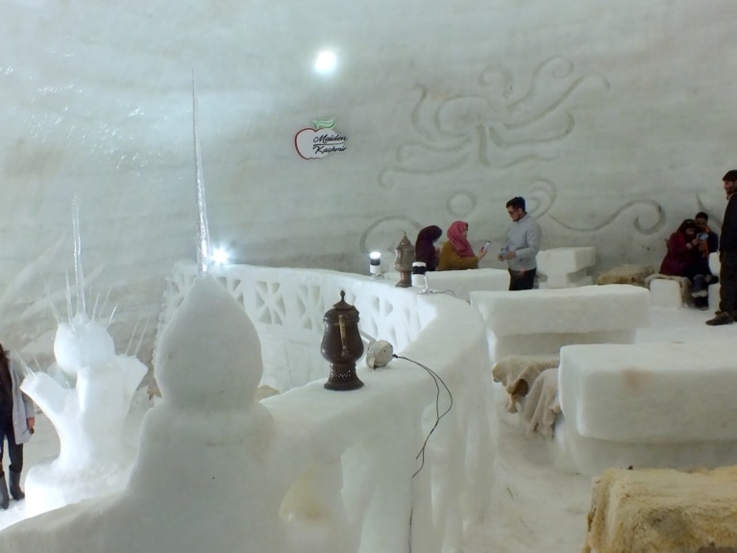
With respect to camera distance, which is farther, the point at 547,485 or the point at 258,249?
the point at 258,249

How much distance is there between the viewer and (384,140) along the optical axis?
886 centimetres

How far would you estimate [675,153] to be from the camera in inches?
325

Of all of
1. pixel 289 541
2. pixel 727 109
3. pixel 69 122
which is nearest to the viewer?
pixel 289 541

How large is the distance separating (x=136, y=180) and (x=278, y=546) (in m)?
7.11

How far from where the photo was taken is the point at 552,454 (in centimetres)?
332

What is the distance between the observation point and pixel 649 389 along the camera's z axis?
270cm

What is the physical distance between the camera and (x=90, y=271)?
25.4ft

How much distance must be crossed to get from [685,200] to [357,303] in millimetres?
5237

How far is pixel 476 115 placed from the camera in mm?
8804

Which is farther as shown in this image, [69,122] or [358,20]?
[358,20]

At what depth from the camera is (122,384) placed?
519 centimetres

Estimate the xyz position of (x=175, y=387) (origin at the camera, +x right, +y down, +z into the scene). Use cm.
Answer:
(-39, 22, 128)

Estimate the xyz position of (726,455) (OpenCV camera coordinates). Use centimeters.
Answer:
(151, 75, 276)

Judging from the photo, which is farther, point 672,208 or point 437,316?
point 672,208

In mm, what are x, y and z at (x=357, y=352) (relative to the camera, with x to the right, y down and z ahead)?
(-33, 233, 1977)

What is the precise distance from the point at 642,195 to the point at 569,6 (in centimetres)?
255

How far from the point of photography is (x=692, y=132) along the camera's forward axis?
8130mm

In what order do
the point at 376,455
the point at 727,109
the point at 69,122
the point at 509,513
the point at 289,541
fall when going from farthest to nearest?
the point at 727,109 > the point at 69,122 > the point at 509,513 > the point at 376,455 > the point at 289,541

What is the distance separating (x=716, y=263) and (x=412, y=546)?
6.66m

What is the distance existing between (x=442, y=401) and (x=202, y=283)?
1.11 meters

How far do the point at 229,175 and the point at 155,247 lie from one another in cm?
137

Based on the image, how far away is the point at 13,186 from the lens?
21.4ft
